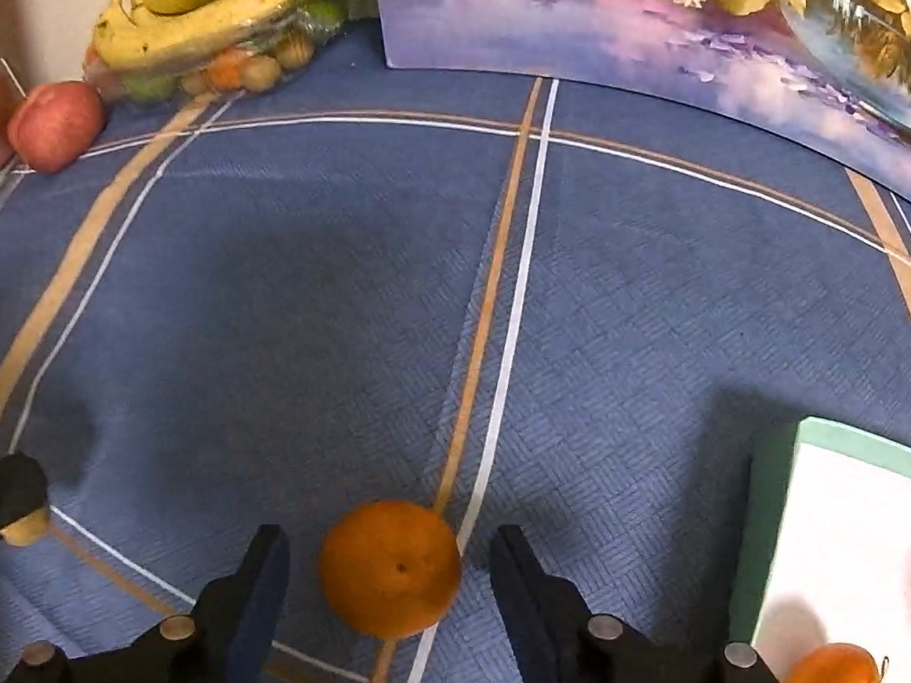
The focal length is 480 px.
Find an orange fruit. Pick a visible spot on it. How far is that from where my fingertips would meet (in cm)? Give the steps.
Where the fingertips would meet: pixel (388, 545), depth ≈ 12.9 cm
Orange fruit: pixel (389, 565), depth ≈ 10.6 cm
Forward = object depth − fingertip depth = 10.6 − 12.9 = -2.3 cm
Right of the fingertips ≈ 0.0 cm
Down from the fingertips ≈ -0.1 cm
Total distance = √(forward² + right² + down²) = √((-2.3)² + 0.0² + (-0.1)²) = 2.3 cm
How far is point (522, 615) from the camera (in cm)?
8.7
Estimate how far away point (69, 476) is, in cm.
16.3
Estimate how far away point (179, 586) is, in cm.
13.9
